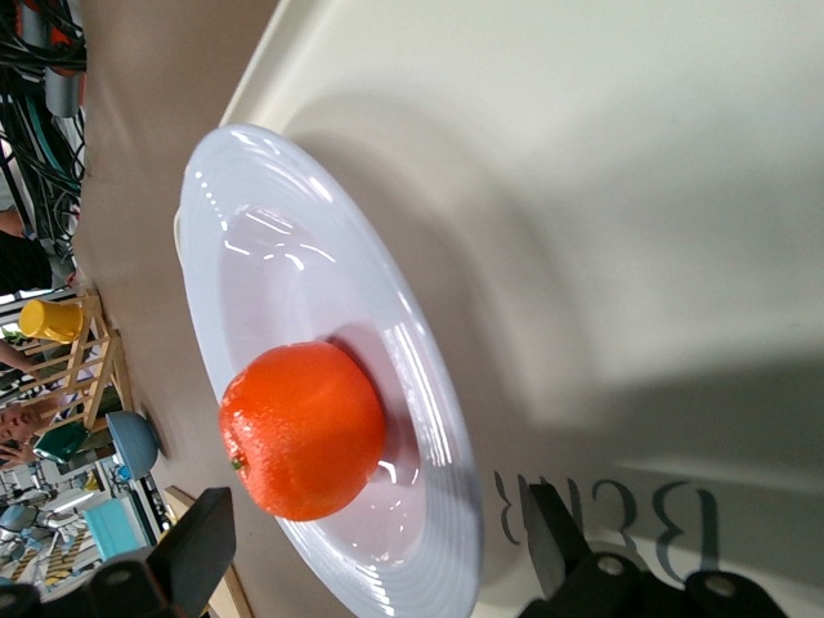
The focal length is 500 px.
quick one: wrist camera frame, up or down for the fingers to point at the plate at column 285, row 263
Up
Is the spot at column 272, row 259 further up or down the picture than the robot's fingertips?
Up
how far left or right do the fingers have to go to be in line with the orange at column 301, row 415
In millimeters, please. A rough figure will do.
32 mm to the left
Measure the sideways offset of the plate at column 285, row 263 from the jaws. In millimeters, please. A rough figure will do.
48 mm to the left
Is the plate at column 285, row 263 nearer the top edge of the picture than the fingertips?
Yes
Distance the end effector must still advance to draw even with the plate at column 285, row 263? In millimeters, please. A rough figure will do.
About 73 mm
